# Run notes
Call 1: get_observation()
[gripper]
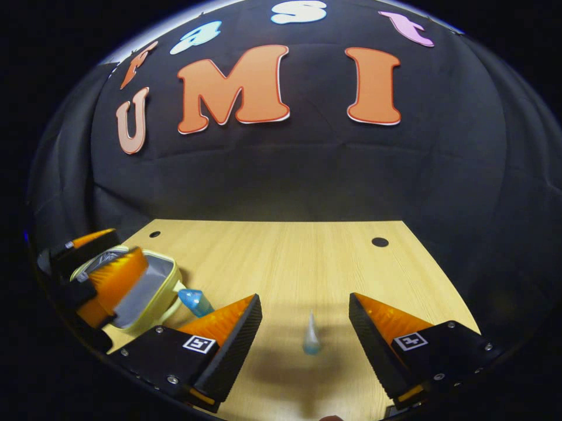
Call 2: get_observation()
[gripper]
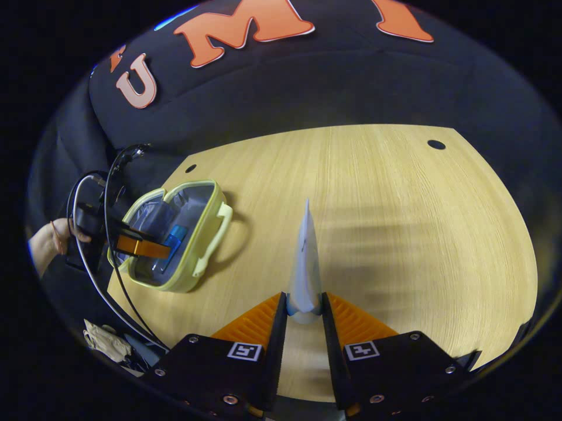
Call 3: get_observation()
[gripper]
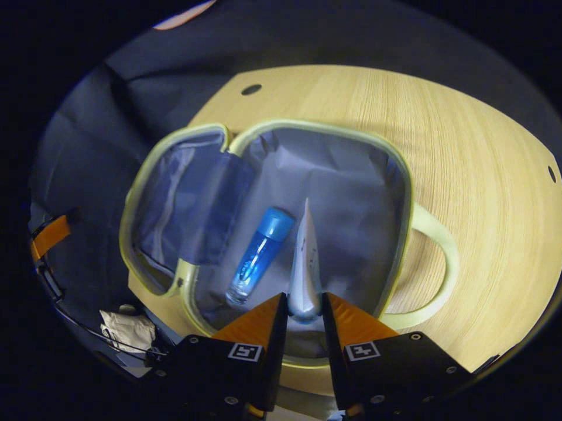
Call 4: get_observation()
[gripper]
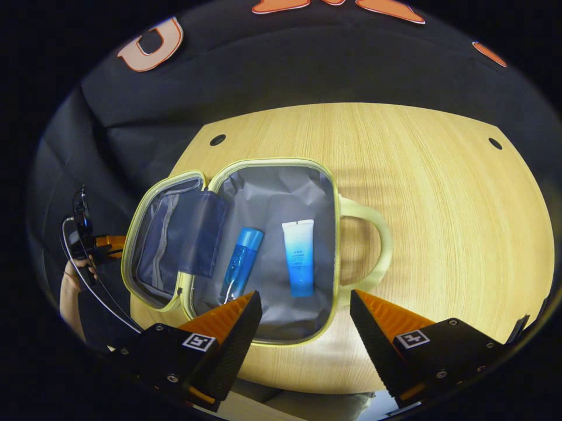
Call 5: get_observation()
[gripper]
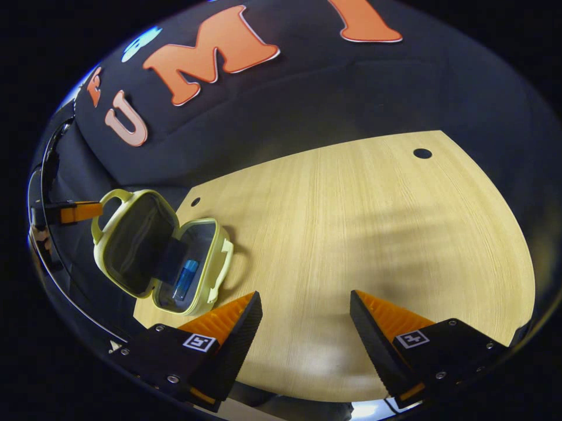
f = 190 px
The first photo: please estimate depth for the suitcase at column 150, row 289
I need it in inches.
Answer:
13.7 inches
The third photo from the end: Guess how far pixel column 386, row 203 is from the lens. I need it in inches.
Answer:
7.6 inches
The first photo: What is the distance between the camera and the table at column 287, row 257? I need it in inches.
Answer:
18.7 inches
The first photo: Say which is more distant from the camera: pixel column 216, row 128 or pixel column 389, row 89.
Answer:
pixel column 216, row 128
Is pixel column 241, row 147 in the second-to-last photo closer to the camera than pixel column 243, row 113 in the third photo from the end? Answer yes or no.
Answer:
no
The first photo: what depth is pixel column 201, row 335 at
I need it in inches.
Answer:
3.2 inches
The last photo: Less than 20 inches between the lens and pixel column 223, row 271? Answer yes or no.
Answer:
yes
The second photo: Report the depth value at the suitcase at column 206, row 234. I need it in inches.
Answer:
13.0 inches
